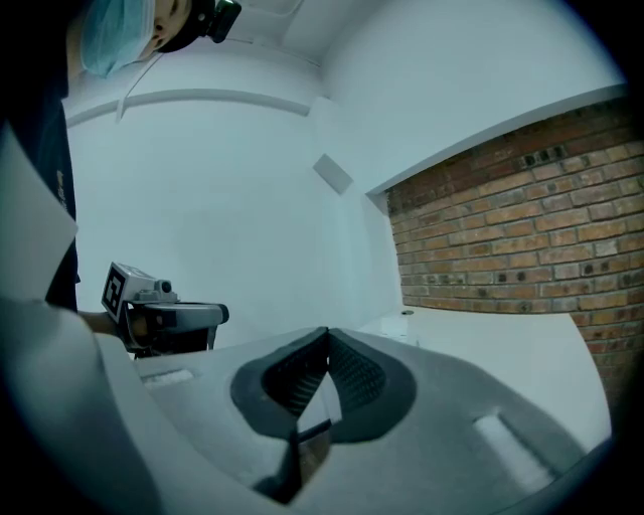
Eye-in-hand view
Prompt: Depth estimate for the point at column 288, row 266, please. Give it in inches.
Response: 27.8

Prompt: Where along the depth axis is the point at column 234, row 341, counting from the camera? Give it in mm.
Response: 552

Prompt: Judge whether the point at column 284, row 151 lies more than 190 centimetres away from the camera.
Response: No

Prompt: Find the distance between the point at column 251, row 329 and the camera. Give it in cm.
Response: 59.2

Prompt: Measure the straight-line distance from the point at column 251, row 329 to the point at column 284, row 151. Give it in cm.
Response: 95.4

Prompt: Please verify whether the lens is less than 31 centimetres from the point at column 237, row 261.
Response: No

